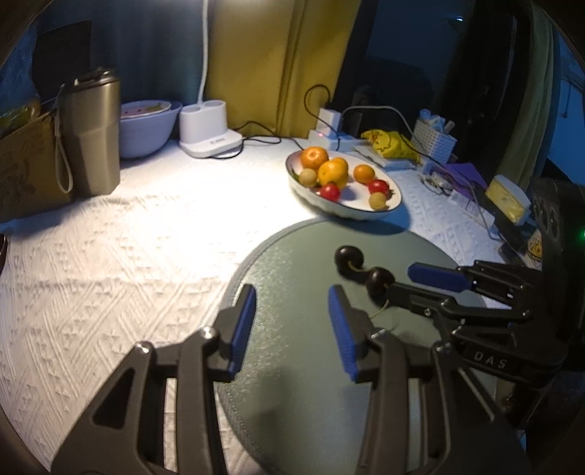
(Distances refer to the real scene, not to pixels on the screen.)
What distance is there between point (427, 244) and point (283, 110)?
0.380m

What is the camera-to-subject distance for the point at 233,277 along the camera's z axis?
18.4cm

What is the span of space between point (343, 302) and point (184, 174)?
0.931 ft

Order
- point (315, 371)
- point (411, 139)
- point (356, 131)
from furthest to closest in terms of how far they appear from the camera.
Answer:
point (411, 139)
point (356, 131)
point (315, 371)

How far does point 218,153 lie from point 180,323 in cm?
28.9

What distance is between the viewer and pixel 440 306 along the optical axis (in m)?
0.111

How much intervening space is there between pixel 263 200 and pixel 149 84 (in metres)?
0.350

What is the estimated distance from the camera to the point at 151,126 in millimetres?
258

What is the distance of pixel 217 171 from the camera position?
307 mm

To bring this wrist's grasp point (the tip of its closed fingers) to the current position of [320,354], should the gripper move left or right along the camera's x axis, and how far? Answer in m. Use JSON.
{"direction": "right", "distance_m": 0.022}

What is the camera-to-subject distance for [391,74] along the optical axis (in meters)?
0.476

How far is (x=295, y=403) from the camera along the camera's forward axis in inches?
4.61

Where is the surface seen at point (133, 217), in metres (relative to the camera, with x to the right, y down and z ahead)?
(-0.177, -0.021, 0.206)

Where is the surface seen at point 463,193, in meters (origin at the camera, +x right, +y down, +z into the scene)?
(0.392, -0.096, 0.390)

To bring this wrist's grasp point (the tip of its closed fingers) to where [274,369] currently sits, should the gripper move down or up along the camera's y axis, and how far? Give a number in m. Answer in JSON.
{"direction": "down", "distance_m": 0.057}

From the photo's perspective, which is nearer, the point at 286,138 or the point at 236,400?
the point at 236,400

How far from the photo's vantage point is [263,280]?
187mm

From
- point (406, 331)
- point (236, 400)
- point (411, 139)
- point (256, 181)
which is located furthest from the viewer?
point (411, 139)

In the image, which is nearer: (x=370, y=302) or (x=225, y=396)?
(x=225, y=396)

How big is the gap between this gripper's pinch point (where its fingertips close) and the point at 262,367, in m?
0.058

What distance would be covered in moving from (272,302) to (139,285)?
0.378ft

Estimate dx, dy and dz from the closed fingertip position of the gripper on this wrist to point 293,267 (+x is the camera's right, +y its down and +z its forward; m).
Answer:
(0.002, -0.006, 0.073)

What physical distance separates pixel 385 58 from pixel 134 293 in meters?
0.724

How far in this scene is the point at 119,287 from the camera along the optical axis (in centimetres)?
14.6

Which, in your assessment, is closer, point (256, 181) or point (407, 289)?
point (407, 289)

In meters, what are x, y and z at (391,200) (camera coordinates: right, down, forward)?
(0.151, -0.053, 0.312)

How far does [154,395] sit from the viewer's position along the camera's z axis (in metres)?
0.050
